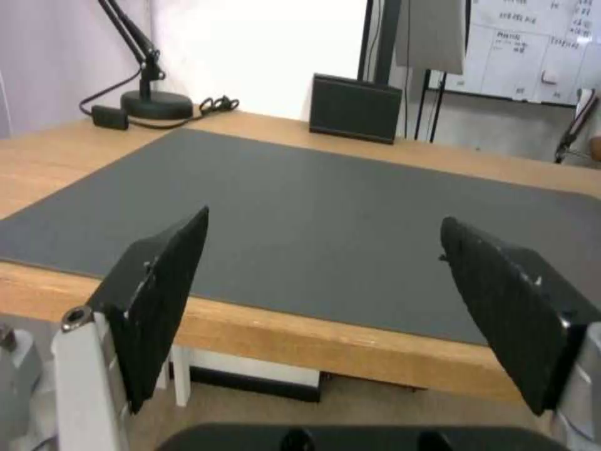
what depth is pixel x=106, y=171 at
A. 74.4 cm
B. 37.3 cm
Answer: B
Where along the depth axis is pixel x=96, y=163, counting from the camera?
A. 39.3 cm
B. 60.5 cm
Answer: A
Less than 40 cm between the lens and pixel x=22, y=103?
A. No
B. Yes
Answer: A
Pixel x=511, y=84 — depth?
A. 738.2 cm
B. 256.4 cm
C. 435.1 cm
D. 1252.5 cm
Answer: B
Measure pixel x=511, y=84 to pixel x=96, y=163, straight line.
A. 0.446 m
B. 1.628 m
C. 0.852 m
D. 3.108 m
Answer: D
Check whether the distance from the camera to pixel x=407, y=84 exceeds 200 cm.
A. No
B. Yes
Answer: B
